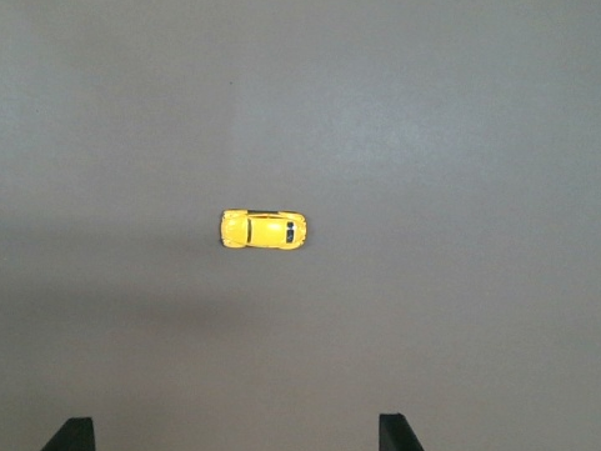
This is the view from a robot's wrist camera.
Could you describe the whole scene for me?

The view looks down on a smooth, mostly empty grey surface with a soft patch of light toward the upper right and faint shadows on the left. A little yellow toy car with rounded fenders rests near the middle. Two dark gripper fingertips poke in from the bottom edge, set well apart.

Looking at this photo, what's the depth of the car at (264, 227)? No need to be exact.

That's 0.58 m.

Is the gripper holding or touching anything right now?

No, nothing

If I drew a straight line from the surface at (470, 261) to the car at (264, 227), how long would it be? No need to be exact.

My estimate is 0.27 m.

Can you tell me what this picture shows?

A small yellow toy car sits on a plain grey surface, seen from above, with two dark gripper tips at the bottom edge.

Estimate the camera's range to the surface at (145, 361). No need to be exact.

That's 0.63 m.

In this picture, how far from the camera is the surface at (474, 394)? No need to be exact.

Roughly 0.65 m from the viewpoint.

